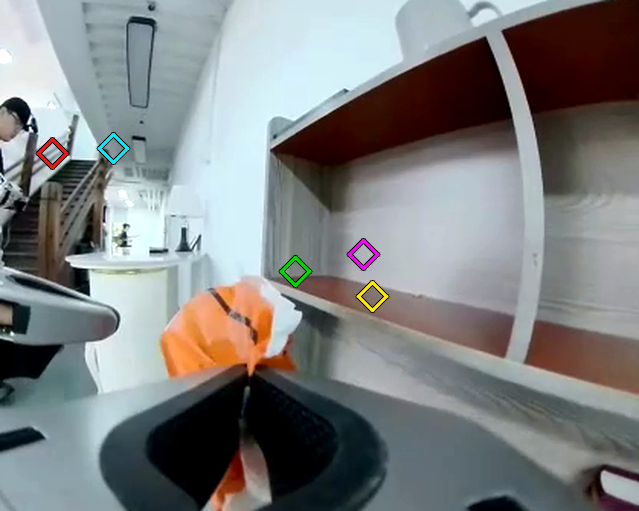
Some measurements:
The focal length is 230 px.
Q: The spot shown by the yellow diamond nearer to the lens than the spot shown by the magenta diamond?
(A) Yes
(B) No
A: A
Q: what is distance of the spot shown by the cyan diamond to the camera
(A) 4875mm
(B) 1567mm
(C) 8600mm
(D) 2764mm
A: D
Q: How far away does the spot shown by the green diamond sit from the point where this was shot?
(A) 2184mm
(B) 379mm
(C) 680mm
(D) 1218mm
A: B
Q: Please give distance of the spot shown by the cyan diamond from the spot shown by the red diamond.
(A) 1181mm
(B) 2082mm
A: A
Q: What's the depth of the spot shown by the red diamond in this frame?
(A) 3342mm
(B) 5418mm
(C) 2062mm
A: C
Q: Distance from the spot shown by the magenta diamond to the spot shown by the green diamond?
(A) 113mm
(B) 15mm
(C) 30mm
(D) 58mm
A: A
